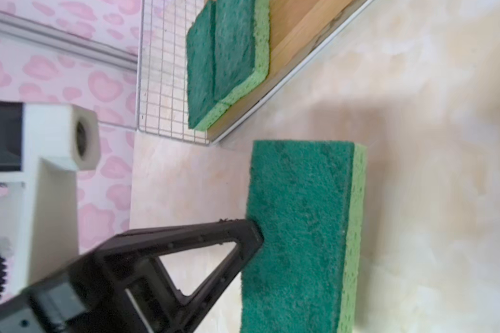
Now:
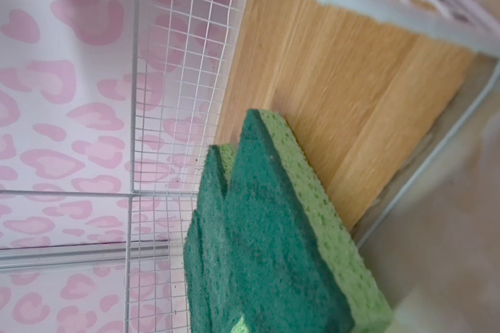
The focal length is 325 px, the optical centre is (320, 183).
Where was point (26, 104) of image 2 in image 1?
out of view
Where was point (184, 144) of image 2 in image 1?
out of view
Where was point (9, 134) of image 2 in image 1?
out of view
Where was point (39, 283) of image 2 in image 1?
[0, 50]
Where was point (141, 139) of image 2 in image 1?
out of view
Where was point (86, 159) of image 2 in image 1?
out of view
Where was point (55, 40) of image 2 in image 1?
out of view
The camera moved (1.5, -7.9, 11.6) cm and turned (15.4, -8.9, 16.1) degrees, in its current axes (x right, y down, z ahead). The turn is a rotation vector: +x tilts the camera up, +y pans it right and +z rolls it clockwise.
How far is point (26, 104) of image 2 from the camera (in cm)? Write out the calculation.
Match in image 1: out of view, so can't triangulate
Estimated depth ≈ 40.7 cm
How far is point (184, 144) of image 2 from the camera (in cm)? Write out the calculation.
Match in image 1: out of view, so can't triangulate
Estimated depth ≈ 53.4 cm
